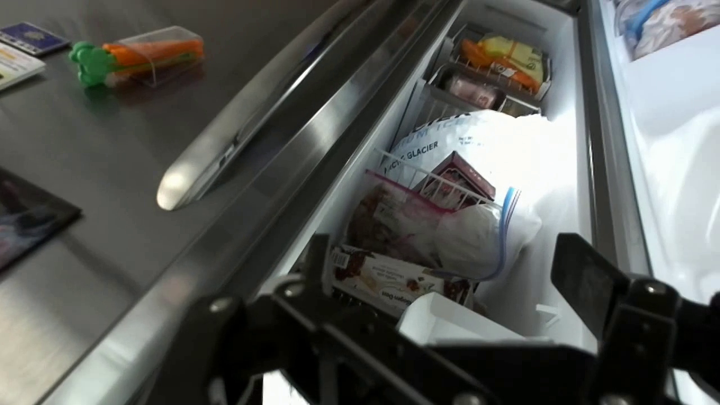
Input: Distance of the pink seal seen at 405,189 from the lens?
Output: That's 81.0cm.
Input: Distance of the blue seal seen at 502,230 from the lens?
Output: 69.7cm, roughly.
Input: Which one is farther, camera-wise: the surface at 427,108 or the surface at 674,385?
Output: I think the surface at 427,108.
Input: I want to know how far the surface at 535,20 is from the camera.
Output: I'd estimate 130.6cm.
Input: Does the gap between the lens and the surface at 176,315 exceed 60cm?
Output: Nope
Input: I wonder if the surface at 631,251 is further away from the camera than the surface at 280,371.
Output: Yep
Input: Where along the depth axis is the surface at 318,322, counting from the camera?
Output: I'd say 9.7cm.
Input: Give an estimate of the distance between the pink seal seen at 405,189 and the blue seal seen at 502,230.
Output: They're about 20.3cm apart.
